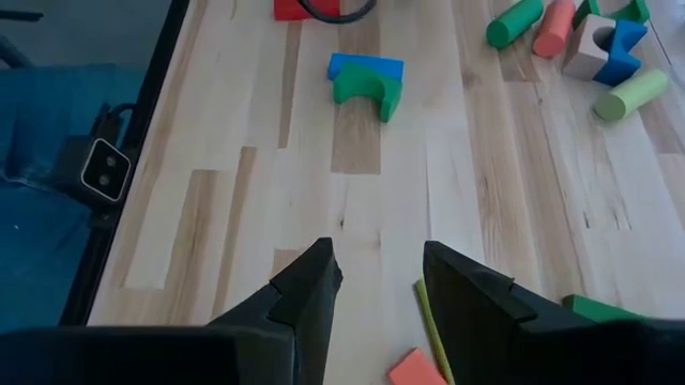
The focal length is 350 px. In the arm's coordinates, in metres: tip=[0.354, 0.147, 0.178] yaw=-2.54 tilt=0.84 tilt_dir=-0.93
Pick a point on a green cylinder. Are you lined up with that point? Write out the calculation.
Green cylinder: pixel (640, 89)
Spot straight below the gripper: (370, 323)
Error right in the image ≈ 0.261 m
Error up in the image ≈ 0.207 m
Image right, in the arm's axes = (cos(yaw), sin(yaw)) = (cos(-2.54), sin(-2.54)) = (-0.824, -0.566)
Image up, in the arm's axes = (-sin(yaw), cos(yaw)) = (0.566, -0.824)
Move = error right * image right + error up * image up = 0.261 * (-0.824, -0.566) + 0.207 * (0.566, -0.824) = (-0.098, -0.318) m
Target = tip + move = (0.354, 0.147) + (-0.098, -0.318) = (0.256, -0.171) m
Length of the move = sqrt((-0.098)^2 + (-0.318)^2) = 0.333 m
Lined up (within 0.02 m)? 0.333 >= 0.02, so no
